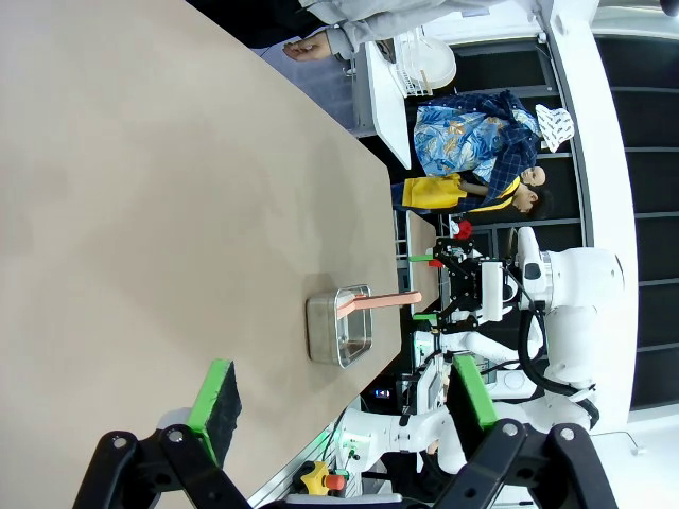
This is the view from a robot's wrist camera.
Question: Any idea how far point x=71, y=458 is from point x=380, y=238?
A. 59 cm
B. 38 cm
C. 90 cm
Answer: C

Question: camera to point x=380, y=238 longer than camera to point x=588, y=249?
A. Yes
B. No
Answer: A

Question: Where along the depth axis is point x=500, y=279, counting from the camera?
A. 11 cm
B. 46 cm
C. 22 cm
Answer: B

Question: Based on this photo, what's the distance between point x=500, y=279 and point x=33, y=366?
A. 49 cm
B. 89 cm
Answer: A

